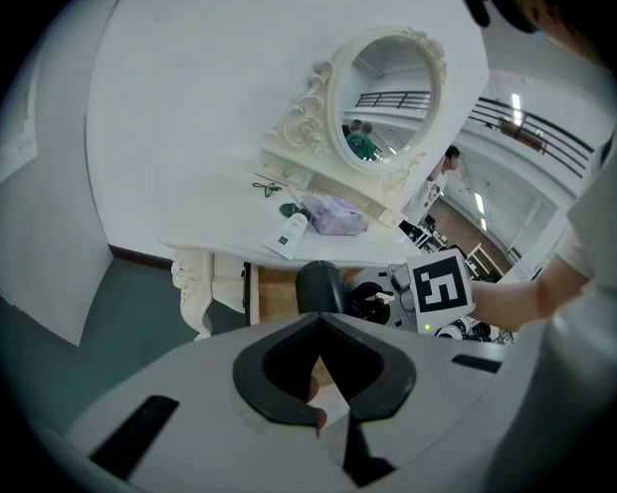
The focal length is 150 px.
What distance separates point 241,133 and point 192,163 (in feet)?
0.70

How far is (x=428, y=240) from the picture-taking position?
5339 mm

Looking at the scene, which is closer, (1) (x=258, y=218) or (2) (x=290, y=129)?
(1) (x=258, y=218)

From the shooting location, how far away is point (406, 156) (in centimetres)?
55.7

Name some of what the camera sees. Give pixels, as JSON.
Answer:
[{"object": "oval mirror", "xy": [388, 88]}]

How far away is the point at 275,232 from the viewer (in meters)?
0.24

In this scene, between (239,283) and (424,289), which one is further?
(239,283)

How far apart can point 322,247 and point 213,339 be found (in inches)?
9.70

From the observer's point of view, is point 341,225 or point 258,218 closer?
point 258,218

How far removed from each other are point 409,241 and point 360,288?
70.0 cm

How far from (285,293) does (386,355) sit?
1.012 feet

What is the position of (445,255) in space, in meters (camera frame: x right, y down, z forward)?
(0.141, 0.011, 0.122)

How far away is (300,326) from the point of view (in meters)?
0.09

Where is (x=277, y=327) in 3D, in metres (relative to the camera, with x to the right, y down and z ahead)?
(-0.020, 0.050, 0.086)

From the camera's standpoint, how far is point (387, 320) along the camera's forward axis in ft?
0.60

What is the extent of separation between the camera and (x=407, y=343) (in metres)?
0.06

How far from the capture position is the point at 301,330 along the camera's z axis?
3.33 inches

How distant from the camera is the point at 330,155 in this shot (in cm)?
51.1
